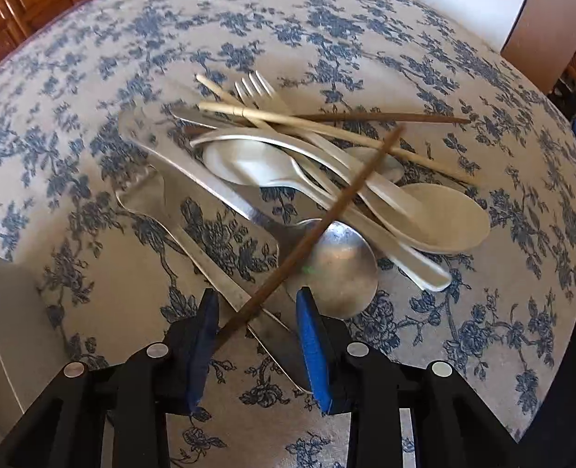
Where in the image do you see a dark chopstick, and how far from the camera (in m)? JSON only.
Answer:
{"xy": [389, 118], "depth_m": 0.178}

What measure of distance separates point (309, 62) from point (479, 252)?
7.34 inches

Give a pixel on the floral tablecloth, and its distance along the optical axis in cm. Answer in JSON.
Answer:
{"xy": [352, 27], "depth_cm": 22.8}

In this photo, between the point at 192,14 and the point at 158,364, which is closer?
the point at 158,364

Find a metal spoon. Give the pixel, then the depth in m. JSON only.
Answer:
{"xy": [345, 272], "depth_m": 0.133}

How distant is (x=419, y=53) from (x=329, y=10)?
0.365 feet

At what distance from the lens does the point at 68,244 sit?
0.137m

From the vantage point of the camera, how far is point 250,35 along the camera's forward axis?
21.4 cm

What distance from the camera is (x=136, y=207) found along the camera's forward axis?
144 millimetres

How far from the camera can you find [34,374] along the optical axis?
8.3cm

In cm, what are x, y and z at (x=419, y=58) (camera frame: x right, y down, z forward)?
(13.1, -16.4, 21.3)

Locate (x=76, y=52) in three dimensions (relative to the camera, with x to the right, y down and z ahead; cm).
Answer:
(-25.2, -22.3, 22.1)

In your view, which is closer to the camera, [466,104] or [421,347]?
[421,347]

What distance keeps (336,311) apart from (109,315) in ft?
0.382

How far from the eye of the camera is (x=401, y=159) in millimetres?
164

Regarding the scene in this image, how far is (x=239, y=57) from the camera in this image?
0.656ft

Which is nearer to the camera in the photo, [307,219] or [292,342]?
[292,342]

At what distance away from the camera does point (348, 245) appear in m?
0.135

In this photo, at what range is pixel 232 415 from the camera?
111 mm

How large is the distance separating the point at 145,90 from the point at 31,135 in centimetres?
12.5
